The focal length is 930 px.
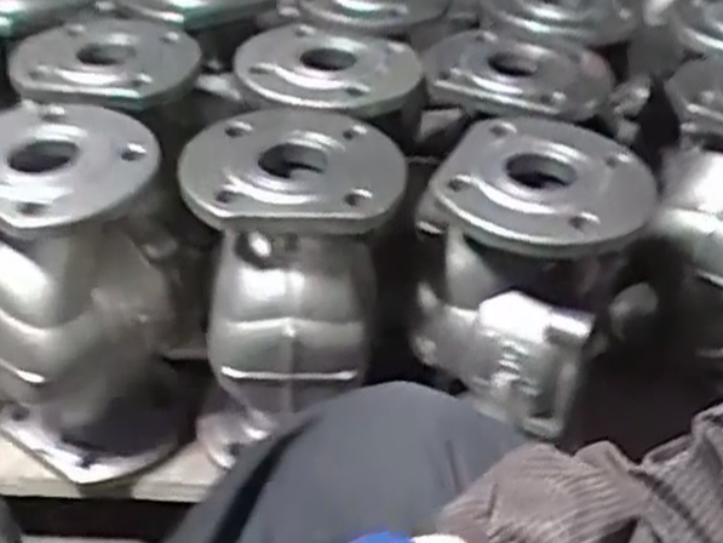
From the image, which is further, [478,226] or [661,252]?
[661,252]

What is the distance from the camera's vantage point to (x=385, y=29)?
80.9cm

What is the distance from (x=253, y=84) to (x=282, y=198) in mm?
136

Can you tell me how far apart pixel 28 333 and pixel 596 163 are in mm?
431

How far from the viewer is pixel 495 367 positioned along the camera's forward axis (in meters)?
0.716

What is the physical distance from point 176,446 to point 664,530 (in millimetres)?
545

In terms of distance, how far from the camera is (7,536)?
2.426 ft

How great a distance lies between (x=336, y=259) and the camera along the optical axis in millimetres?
653

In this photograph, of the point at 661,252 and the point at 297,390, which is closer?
the point at 297,390

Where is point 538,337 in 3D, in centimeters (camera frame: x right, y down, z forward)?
(13.2, 4.9, 70.6)

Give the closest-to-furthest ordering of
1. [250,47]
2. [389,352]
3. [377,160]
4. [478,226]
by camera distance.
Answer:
1. [478,226]
2. [377,160]
3. [250,47]
4. [389,352]

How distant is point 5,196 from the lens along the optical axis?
630mm

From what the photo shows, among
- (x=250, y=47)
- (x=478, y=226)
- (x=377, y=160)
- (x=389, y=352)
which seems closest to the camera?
(x=478, y=226)

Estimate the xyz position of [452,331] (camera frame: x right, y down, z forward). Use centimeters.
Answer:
(6.9, 4.6, 71.6)

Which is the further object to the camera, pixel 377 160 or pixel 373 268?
pixel 373 268

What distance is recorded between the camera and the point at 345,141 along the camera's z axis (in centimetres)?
68.5

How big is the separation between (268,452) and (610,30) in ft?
1.765

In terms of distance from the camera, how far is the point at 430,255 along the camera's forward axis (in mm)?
889

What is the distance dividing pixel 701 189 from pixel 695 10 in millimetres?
193

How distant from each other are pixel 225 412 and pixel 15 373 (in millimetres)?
199

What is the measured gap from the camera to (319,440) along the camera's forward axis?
1.670 feet

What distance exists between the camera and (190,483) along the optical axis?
799mm

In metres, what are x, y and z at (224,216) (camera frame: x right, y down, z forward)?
(-0.092, -0.037, 0.626)
